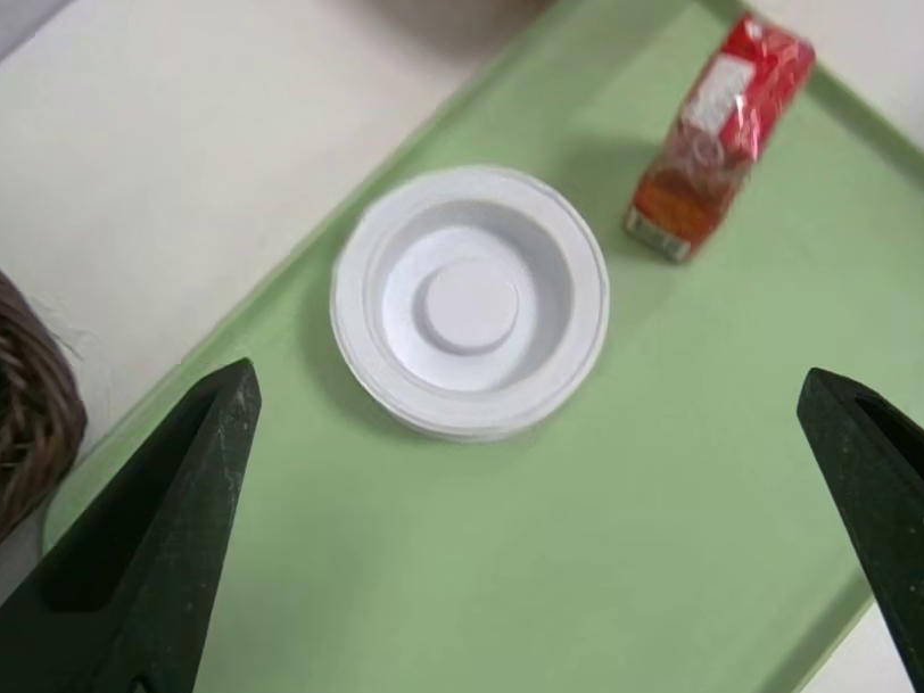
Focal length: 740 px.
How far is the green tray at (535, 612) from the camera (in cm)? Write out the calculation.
True span: about 27.5 cm
Edges: (335, 215), (807, 676)
Span in the image = sqrt((807 - 335)^2 + (676 - 215)^2) = 660 px
Distance from the camera = focal length * true span / span in the image = 740 * 27.5 / 660 = 30.8 cm
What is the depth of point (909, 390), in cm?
31.3
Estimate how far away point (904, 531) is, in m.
0.093
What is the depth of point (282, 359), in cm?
31.2
